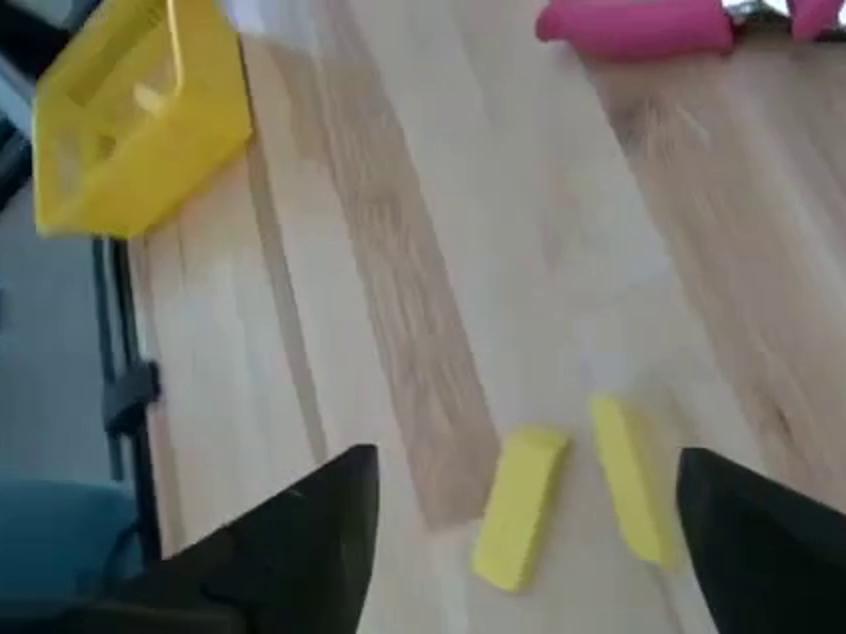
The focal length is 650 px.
Which would the camera see as farther away: the yellow bin or the pale yellow rectangular eraser-like block at x=529, y=469?
The yellow bin.
How long is the pale yellow rectangular eraser-like block at x=529, y=469 in actual size?
2.3in.
Before the grasp: does the pale yellow rectangular eraser-like block at x=529, y=469 fit within a 2in grip aperture? Answer yes or no.
Yes.
